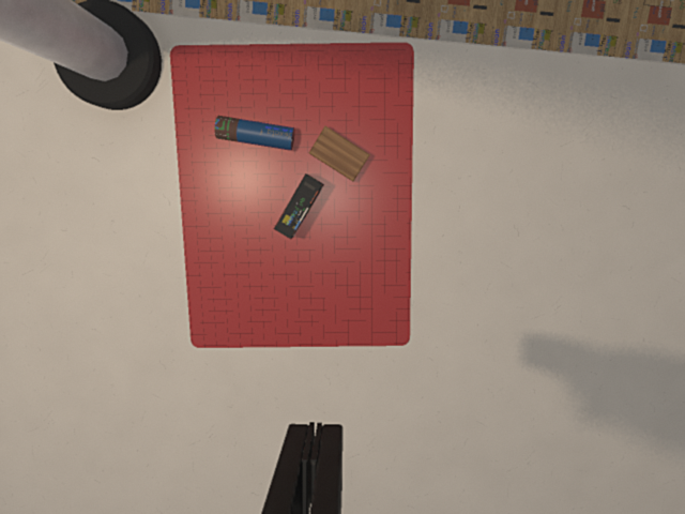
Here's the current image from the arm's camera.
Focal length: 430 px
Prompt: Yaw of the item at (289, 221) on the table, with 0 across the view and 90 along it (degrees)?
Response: 59

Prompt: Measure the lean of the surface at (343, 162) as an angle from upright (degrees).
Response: 90

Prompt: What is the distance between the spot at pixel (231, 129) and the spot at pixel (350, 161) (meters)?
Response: 0.111

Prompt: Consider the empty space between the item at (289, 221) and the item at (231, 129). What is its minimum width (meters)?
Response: 0.026

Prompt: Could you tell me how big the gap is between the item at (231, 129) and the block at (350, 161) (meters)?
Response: 0.016

